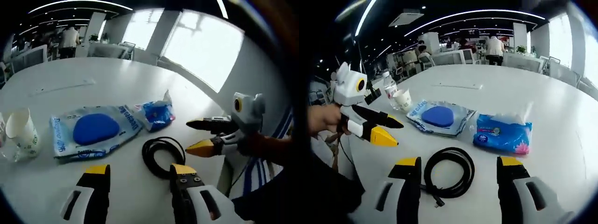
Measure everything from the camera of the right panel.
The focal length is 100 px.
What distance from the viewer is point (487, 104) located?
0.340m

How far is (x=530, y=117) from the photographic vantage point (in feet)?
0.851

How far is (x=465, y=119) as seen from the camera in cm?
27.2

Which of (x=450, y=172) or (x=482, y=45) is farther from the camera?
(x=482, y=45)

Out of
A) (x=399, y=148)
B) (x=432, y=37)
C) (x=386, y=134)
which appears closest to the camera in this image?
(x=386, y=134)

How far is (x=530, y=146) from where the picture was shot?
18.4cm

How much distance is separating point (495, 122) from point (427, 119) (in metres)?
0.200

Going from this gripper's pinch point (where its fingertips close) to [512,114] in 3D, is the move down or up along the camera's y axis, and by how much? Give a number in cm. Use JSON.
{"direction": "up", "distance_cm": 5.5}

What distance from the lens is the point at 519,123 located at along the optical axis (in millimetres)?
173

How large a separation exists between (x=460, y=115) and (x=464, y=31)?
3.647m

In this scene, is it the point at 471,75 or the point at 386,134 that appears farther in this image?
the point at 471,75

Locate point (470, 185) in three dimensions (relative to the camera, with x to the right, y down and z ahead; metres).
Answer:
(0.027, 0.135, 0.149)

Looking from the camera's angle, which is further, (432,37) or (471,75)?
(432,37)

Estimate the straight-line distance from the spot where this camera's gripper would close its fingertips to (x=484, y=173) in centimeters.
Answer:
8.6

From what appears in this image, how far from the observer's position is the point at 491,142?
0.626ft

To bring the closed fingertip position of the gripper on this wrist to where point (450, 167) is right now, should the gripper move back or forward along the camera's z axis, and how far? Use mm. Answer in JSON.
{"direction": "forward", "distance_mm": 58}

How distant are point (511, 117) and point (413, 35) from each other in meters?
6.108

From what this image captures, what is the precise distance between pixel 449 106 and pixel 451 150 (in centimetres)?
15.7

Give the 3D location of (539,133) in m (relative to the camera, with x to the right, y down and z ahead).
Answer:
(0.236, 0.057, 0.202)

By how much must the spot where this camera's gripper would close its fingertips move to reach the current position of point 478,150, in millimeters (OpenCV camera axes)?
(39, 28, 82)

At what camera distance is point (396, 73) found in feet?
12.598

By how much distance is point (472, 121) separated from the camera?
284 mm

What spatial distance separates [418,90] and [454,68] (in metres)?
0.484

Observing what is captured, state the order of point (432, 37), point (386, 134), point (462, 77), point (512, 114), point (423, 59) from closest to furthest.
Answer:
point (386, 134) < point (512, 114) < point (462, 77) < point (423, 59) < point (432, 37)

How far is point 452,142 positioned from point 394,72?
5296mm

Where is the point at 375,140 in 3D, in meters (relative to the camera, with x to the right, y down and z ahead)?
(-0.138, 0.045, 0.122)

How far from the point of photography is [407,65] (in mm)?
3951
